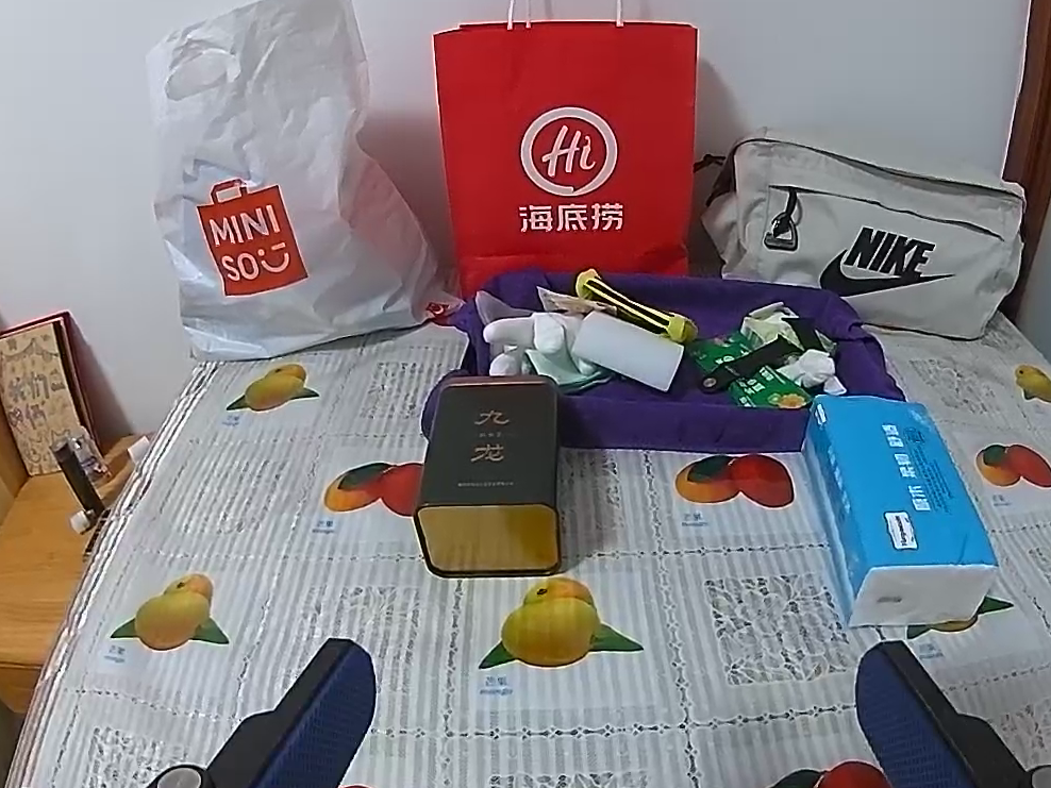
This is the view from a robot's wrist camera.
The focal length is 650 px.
Which half of a mirrored copy of this photo contains the grey pouch, left or right?
[1] left [2] right
Answer:
1
If one were laid flat on top of the other, which could completely hide the other from above, the dark tin seen at <491, 481> or the white bag seen at <277, 188>?
[1] the white bag [2] the dark tin
Answer:
1
Sorting objects by depth in ascending order, with depth measured from the camera, which comes last, the grey pouch or the blue tissue pack?
[1] the blue tissue pack [2] the grey pouch
Answer:
2
